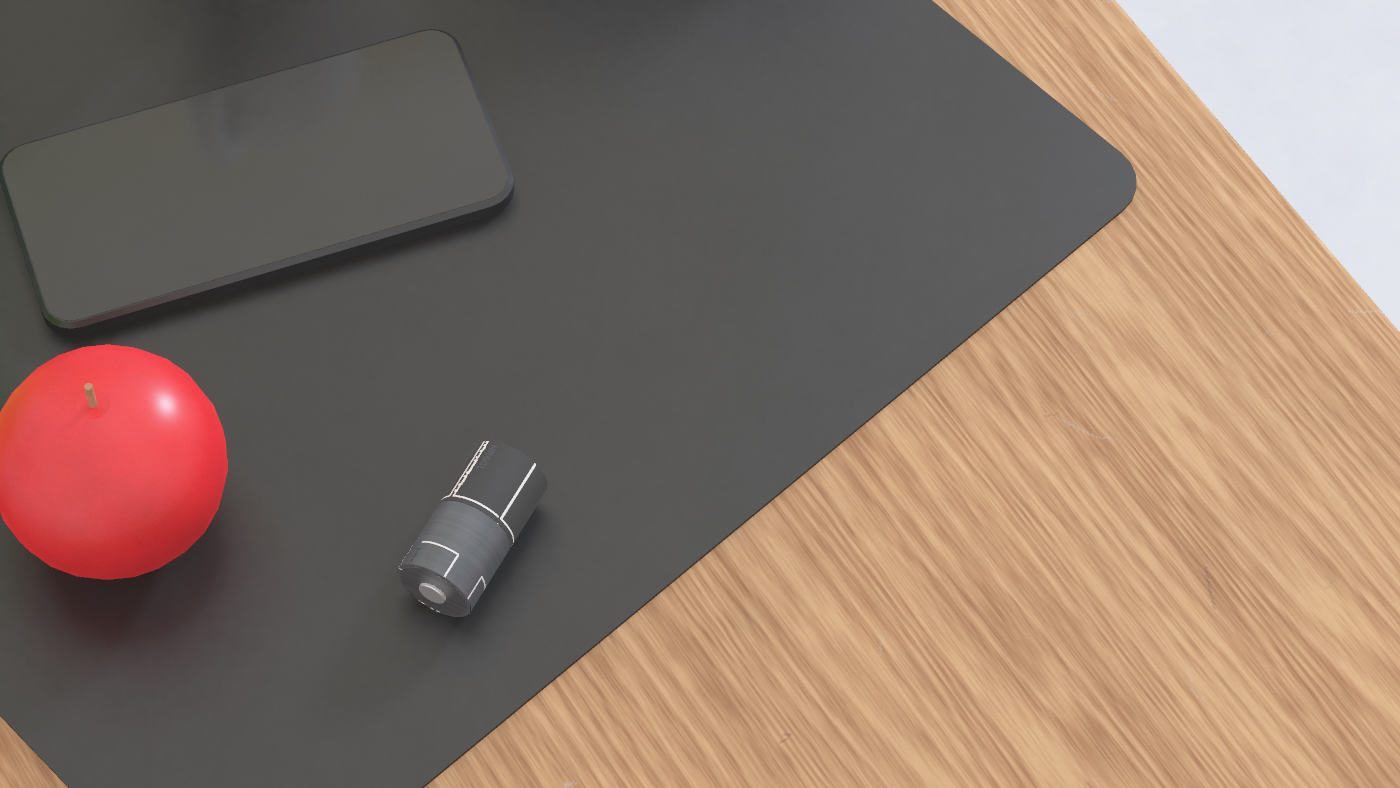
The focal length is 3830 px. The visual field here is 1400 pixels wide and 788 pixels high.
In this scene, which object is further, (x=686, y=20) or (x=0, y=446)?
(x=686, y=20)

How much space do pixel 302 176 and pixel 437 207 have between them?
0.047 metres

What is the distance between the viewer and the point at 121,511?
1.146 m

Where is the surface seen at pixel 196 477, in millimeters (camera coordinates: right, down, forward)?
(-152, 25, 1157)

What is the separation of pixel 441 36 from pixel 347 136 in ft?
0.168

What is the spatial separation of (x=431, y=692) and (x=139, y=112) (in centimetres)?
23.9

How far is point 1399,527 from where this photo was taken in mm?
1201

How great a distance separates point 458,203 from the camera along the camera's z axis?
1.259 meters

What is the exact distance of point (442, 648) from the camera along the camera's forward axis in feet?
3.871

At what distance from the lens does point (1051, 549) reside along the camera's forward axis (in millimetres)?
1198

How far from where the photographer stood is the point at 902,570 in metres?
1.194

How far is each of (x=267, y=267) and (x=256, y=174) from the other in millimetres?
37

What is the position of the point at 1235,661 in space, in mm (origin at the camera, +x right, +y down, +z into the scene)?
(164, 82, 1176)

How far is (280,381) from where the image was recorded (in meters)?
1.232

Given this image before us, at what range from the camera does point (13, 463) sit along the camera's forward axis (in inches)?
45.33

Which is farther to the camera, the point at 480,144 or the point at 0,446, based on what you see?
the point at 480,144

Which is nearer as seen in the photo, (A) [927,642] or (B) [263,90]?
(A) [927,642]

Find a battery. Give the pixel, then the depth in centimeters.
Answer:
(472, 529), 117.3 centimeters
